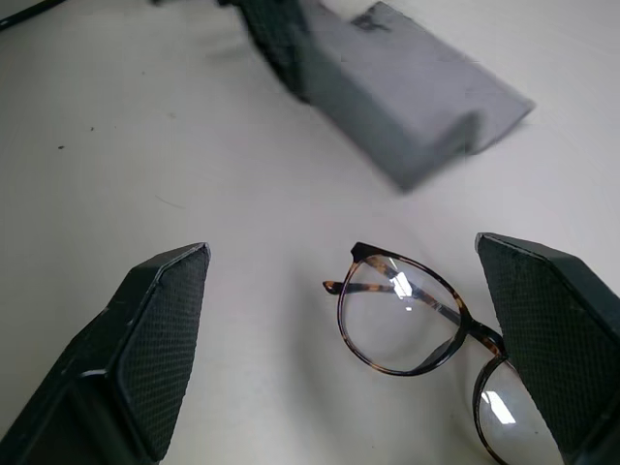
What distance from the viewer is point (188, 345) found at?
83mm

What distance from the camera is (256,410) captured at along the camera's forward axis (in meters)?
0.147

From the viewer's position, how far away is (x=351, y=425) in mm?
148

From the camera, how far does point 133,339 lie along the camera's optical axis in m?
0.061

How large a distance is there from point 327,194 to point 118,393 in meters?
0.162

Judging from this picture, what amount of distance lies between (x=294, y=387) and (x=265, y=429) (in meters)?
0.019

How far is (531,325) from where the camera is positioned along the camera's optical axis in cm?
7.8

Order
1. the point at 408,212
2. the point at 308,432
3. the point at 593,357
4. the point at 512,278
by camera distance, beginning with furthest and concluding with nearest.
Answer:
1. the point at 408,212
2. the point at 308,432
3. the point at 512,278
4. the point at 593,357

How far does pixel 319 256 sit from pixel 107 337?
0.435 ft

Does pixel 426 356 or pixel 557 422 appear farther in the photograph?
pixel 426 356

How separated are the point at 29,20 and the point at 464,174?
0.320 meters

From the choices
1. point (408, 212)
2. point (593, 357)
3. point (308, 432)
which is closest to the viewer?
point (593, 357)

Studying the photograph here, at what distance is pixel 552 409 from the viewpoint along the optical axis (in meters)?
0.071

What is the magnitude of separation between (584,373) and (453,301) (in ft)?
0.394

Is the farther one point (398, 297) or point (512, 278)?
point (398, 297)

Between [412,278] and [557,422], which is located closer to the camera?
[557,422]

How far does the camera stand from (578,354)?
2.53 inches

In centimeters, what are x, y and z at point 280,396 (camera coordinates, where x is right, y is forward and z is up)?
(-1.0, 15.1, -6.7)

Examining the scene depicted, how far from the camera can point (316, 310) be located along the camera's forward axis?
0.172 metres

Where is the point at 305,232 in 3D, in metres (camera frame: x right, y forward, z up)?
(0.000, 0.193, -0.001)

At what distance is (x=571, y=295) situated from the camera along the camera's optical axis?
66 mm

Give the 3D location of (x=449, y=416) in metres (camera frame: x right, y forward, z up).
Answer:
(0.059, 0.153, -0.076)

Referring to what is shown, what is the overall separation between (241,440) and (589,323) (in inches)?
4.86
